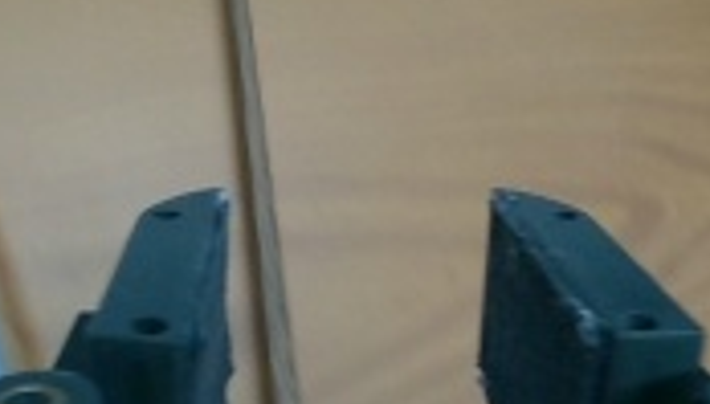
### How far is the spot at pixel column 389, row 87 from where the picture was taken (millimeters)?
258 mm.

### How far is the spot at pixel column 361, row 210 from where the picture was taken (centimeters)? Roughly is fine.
23 cm.

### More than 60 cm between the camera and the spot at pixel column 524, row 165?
Nope.

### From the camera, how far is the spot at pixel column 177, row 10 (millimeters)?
237 mm.

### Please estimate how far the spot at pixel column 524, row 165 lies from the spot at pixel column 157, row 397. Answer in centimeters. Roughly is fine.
20 cm.

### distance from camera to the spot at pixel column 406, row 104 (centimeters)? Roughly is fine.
26 cm.

